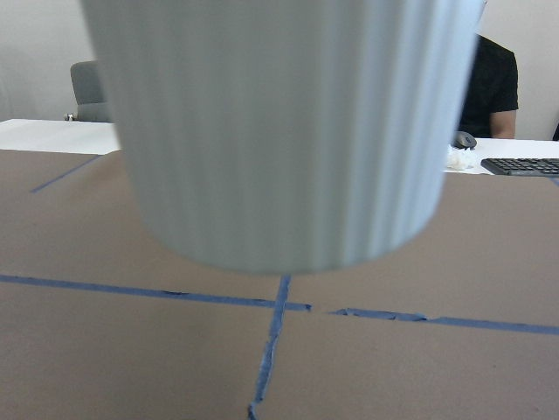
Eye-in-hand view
depth of the spot at pixel (489,324)
About 34.1cm
The spot at pixel (458,398) or the spot at pixel (524,346): which one is nearer the camera?
The spot at pixel (458,398)
Tell me the distance between the camera and the spot at pixel (519,342).
About 32.2cm
Where along the depth axis is the spot at pixel (414,262), counting from the camera?
About 42.9cm
